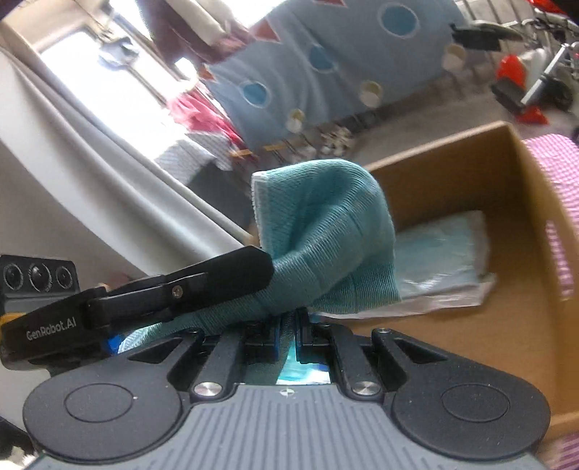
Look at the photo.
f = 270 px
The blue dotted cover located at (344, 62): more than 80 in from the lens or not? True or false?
False

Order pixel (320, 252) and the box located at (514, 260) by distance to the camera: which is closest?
Pixel (320, 252)

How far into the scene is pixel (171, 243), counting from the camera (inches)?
46.3 in

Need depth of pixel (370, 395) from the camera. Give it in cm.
6.2 cm

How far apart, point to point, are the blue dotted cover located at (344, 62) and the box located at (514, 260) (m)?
1.509 m

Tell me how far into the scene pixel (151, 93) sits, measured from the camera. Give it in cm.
188.4 cm

